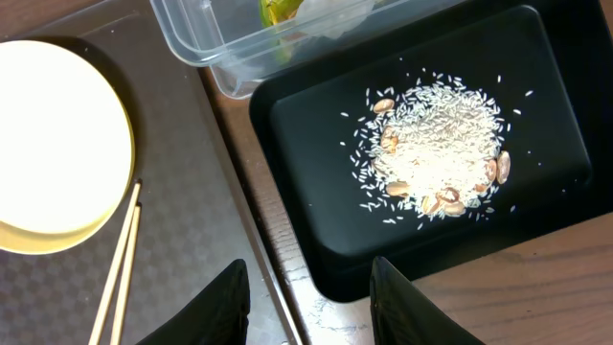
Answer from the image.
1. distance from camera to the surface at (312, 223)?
I'd estimate 0.28 m.
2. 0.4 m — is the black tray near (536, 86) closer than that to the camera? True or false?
True
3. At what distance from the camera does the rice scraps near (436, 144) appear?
About 0.27 m.
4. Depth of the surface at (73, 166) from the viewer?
Looks like 0.29 m.
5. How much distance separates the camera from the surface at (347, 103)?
0.27 m, roughly.
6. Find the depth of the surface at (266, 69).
I'd say 0.26 m.
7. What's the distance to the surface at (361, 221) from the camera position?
Approximately 0.28 m.
